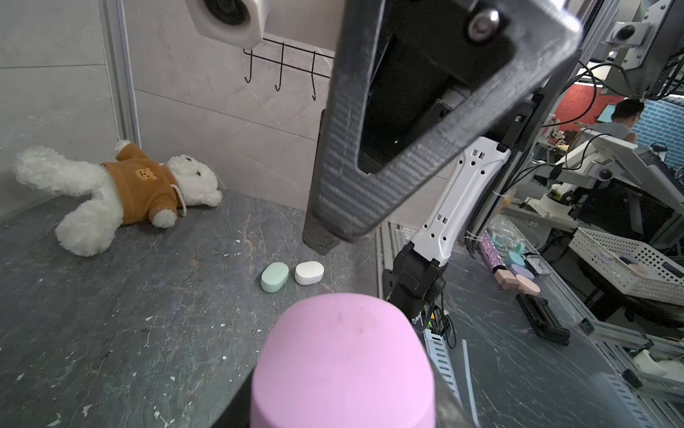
Looking through the camera, point (443, 382) is about 2.5 inches away.
The distance from the camera to point (273, 301) comes out to 18.6 inches.
Straight-line distance, point (273, 301) to point (627, 294): 45.9 inches.
The camera sees point (627, 294) at a depth of 34.0 inches.
Relative to the camera, point (438, 270) sits at a depth of 16.4 inches.
Between point (172, 141) and point (635, 419), the one that lies farther from the camera is point (172, 141).
Along the camera's viewing axis, point (452, 20) is 2.7 inches out.
Point (635, 419) and point (443, 382) are 27.6 inches apart.
